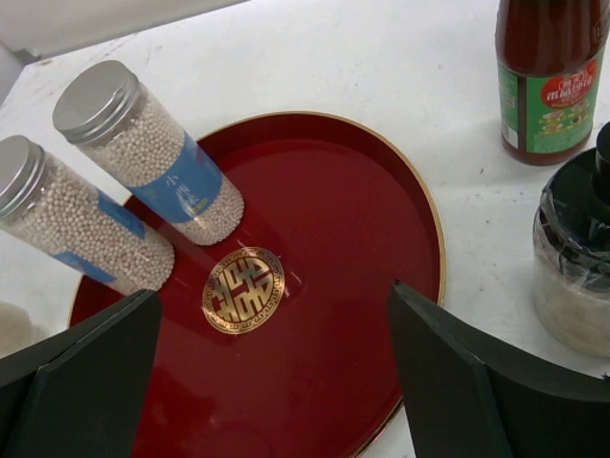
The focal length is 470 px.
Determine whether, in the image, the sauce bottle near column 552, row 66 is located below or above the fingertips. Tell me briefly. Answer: The sauce bottle near column 552, row 66 appears above the fingertips in the image.
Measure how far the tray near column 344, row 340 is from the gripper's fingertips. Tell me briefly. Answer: It measures 16.5 centimeters.
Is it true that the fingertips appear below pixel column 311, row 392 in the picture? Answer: No.
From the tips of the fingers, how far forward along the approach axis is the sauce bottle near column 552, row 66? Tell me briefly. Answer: It's 13.3 centimeters.
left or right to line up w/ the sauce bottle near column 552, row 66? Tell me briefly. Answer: I'd say right.
